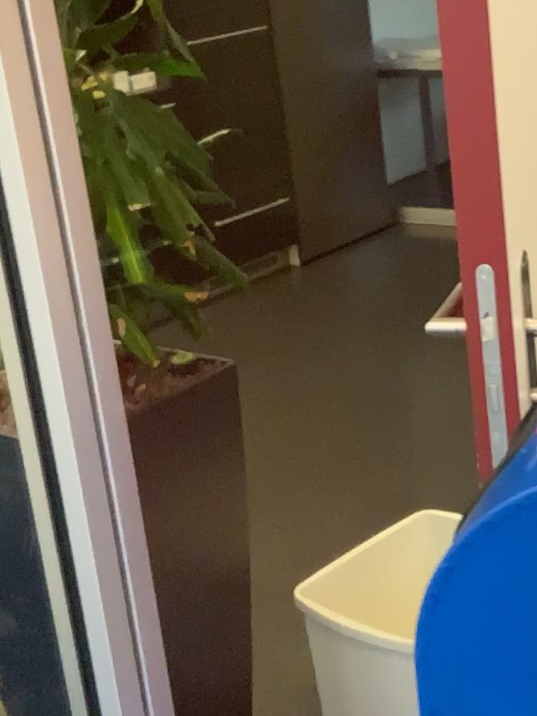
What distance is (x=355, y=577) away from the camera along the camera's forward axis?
2.41m

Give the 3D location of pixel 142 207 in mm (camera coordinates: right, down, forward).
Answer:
(-185, -220, 1907)

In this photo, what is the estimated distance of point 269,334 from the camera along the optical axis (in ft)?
6.69

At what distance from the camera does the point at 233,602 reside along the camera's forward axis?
2262 millimetres

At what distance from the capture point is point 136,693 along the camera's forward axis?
4.89ft

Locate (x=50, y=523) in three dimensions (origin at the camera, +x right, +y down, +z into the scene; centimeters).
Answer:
(-24, 18, 147)

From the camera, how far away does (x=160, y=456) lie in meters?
2.23

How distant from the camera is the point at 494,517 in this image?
0.97 meters

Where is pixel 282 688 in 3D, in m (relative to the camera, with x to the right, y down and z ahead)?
(0.02, 0.55, 2.20)

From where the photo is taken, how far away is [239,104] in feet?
6.34

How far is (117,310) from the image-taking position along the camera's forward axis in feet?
6.78

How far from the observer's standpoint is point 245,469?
210 centimetres
